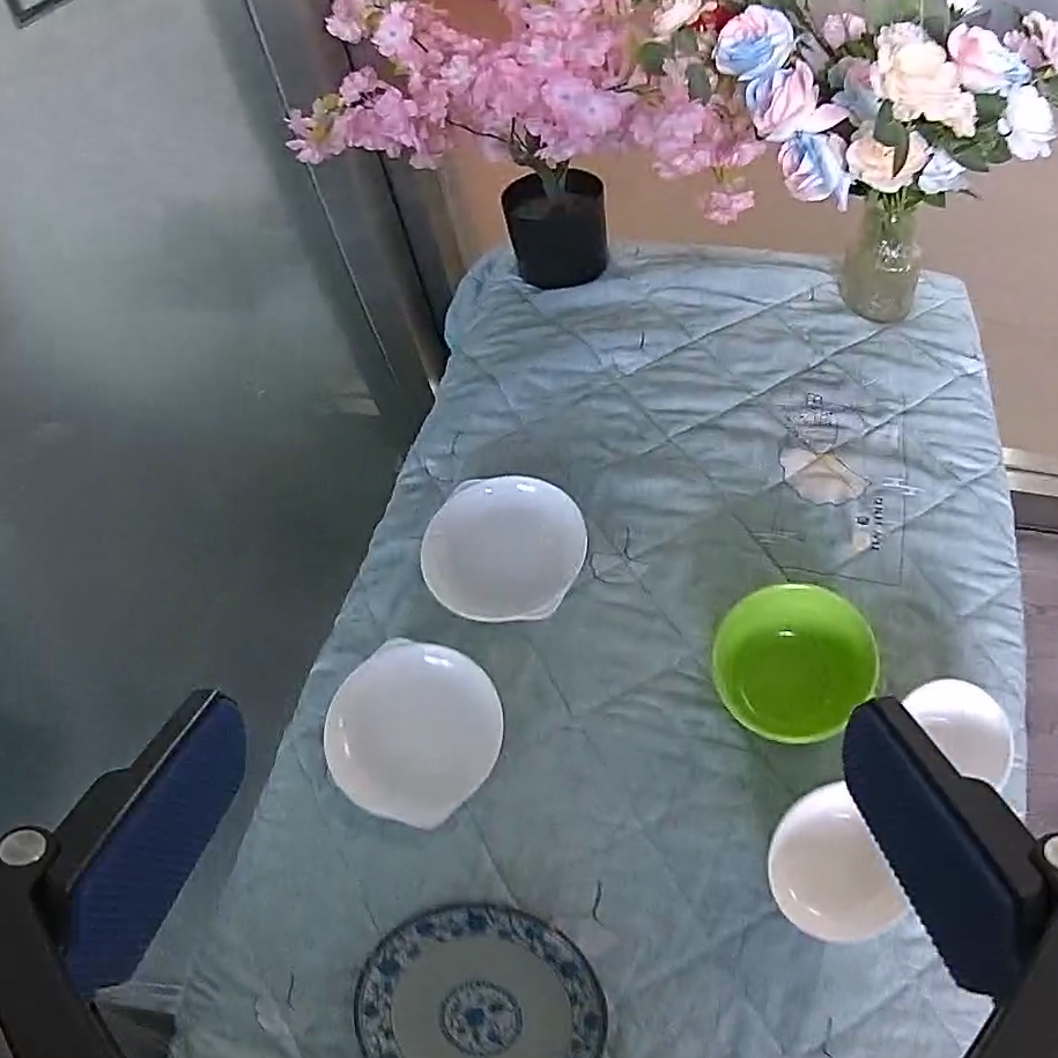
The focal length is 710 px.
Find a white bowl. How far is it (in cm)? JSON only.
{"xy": [507, 549], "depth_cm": 62.1}
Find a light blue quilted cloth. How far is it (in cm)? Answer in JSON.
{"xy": [666, 392], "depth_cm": 70.4}
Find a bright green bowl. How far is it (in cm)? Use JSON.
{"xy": [796, 653], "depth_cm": 50.8}
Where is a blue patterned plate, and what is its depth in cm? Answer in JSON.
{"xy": [480, 1013], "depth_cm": 38.1}
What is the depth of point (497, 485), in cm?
65.8
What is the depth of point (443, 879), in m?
0.449
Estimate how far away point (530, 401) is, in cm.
72.7
